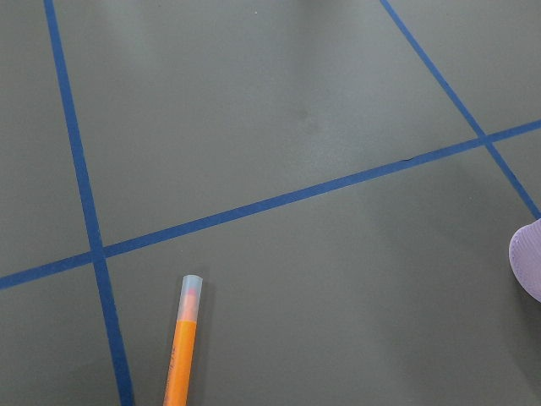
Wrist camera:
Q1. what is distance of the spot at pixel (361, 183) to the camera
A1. It's 38.4cm away.

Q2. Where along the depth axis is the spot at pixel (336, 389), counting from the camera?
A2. Approximately 29.9cm.

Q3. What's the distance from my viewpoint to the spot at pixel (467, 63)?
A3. Its depth is about 47.4cm.

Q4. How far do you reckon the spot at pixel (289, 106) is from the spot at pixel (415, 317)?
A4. 24.0cm

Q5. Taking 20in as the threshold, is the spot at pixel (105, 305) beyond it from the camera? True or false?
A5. False.

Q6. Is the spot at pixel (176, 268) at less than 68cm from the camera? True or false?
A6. True.

